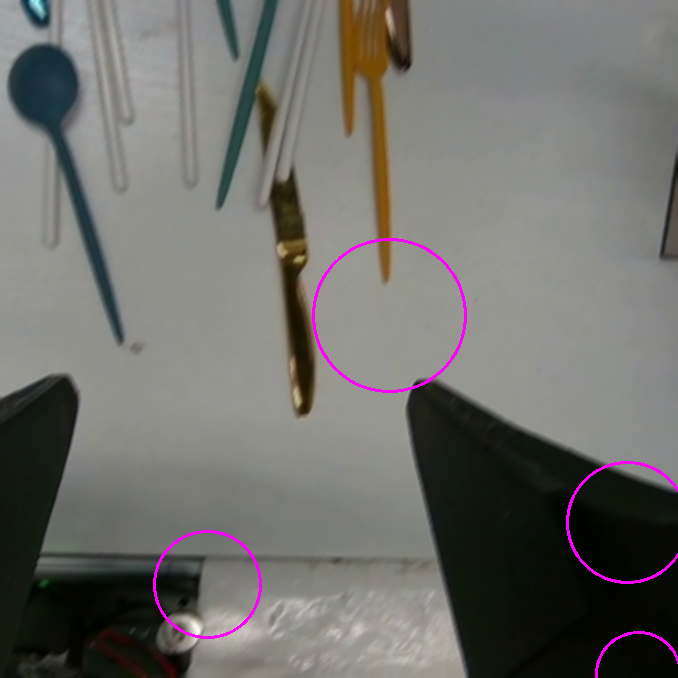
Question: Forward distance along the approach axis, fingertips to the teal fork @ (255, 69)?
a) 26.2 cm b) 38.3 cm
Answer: a

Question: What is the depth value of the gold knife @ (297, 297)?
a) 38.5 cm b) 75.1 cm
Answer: a

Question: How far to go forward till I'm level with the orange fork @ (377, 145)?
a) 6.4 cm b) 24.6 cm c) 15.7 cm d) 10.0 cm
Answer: b

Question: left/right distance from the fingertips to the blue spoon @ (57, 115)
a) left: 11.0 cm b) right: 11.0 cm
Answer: a

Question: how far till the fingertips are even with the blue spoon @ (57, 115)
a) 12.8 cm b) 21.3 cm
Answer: b

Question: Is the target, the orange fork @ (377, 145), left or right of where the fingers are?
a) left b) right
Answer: b

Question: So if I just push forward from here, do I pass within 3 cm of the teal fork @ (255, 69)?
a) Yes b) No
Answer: b

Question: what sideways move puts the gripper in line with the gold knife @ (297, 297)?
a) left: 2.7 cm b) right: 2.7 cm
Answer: b

